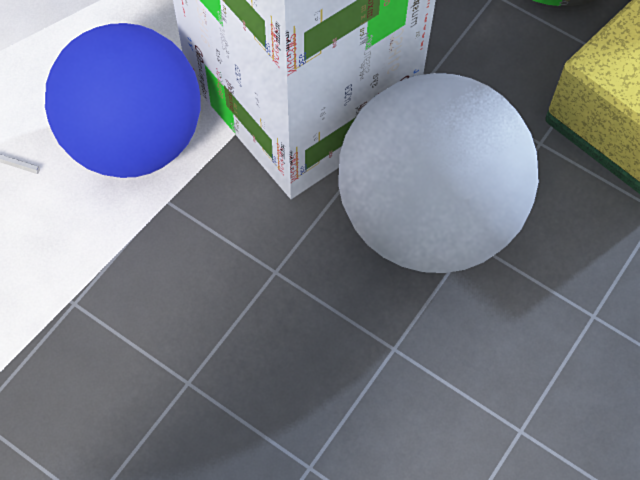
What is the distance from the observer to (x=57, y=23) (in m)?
0.45

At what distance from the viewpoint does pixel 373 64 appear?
37.3cm

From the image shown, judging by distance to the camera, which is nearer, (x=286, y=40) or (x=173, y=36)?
(x=286, y=40)

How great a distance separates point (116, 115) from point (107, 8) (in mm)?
99

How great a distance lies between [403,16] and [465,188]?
0.06 metres

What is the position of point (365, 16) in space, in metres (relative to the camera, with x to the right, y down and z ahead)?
(0.014, -0.071, 0.344)

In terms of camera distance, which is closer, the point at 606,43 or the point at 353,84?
the point at 353,84

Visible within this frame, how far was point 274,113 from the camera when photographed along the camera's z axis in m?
0.37

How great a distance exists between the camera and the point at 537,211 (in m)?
0.41

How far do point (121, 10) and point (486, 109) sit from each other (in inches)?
6.99

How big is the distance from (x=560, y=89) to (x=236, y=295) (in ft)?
0.47

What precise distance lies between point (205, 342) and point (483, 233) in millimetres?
108

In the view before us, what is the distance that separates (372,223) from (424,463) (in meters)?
0.09

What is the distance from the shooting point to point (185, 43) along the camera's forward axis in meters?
0.41

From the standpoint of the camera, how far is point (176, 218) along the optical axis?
1.353 ft

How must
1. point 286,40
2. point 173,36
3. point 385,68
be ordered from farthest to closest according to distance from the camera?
point 173,36 > point 385,68 > point 286,40

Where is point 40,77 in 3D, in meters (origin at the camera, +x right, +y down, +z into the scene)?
(-0.113, -0.066, 0.439)

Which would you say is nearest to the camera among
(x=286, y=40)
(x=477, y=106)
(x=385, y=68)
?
(x=286, y=40)

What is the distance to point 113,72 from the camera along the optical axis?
0.37 meters

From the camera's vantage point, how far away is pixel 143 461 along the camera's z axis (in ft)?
1.22

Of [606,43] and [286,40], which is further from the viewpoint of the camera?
[606,43]

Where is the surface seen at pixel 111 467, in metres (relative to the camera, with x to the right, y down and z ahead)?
(-0.071, 0.078, 0.370)

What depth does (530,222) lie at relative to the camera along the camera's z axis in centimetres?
41.3
